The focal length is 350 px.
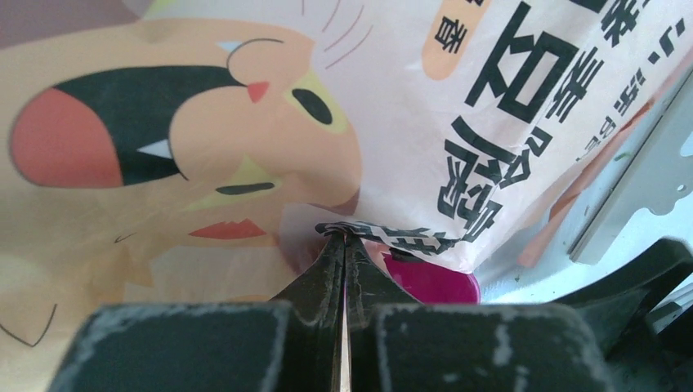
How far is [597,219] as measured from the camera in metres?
0.251

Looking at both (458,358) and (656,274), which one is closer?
(458,358)

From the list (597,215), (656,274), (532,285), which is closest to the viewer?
(656,274)

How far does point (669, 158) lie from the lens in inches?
9.40

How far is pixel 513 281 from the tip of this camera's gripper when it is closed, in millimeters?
172

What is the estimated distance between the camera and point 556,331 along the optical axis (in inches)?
1.27

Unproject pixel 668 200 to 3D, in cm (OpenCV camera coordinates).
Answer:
(24.3, 0.2, 26.4)

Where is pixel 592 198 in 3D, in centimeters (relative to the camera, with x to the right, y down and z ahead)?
(16.7, 0.1, 23.9)

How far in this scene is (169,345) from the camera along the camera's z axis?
0.032 m

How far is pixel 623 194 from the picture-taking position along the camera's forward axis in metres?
0.241

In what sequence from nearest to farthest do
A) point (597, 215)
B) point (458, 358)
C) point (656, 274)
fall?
point (458, 358) → point (656, 274) → point (597, 215)

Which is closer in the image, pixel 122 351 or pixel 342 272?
pixel 122 351

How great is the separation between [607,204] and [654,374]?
0.353 ft

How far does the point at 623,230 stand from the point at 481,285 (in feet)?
0.397

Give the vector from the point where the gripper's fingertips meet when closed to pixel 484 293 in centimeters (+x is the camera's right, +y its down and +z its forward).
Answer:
(10.0, 5.2, 10.4)

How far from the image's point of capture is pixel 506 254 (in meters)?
0.238

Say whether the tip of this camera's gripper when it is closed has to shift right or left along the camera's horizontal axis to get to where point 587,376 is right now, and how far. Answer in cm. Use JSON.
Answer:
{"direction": "right", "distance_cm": 2.2}

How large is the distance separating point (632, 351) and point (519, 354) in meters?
0.254

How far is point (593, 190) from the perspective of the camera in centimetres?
23.5

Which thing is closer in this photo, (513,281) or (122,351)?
(122,351)

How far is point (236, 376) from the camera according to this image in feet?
0.098

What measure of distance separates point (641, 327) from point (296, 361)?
254mm

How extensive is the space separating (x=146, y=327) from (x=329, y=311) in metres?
0.044

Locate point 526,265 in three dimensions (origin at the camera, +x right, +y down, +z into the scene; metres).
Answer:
(0.130, 0.050, 0.254)

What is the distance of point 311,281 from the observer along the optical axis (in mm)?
92

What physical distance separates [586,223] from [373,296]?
239 mm

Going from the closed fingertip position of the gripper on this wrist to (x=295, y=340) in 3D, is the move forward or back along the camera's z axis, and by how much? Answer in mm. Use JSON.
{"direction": "back", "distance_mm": 109}
